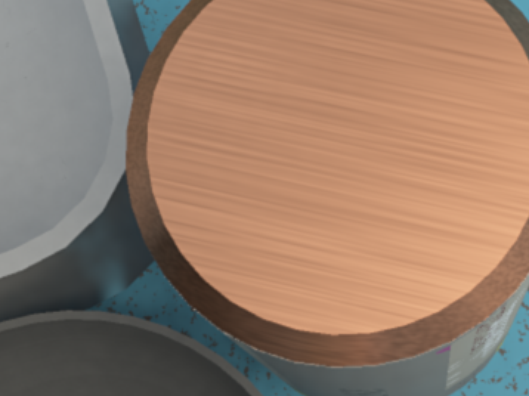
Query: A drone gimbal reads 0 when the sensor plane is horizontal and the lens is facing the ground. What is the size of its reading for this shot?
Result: approximately 14 deg
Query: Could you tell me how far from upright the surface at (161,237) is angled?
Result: approximately 46 deg
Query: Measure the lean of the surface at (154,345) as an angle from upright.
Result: approximately 23 deg
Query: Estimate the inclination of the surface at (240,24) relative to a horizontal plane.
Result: approximately 0 deg
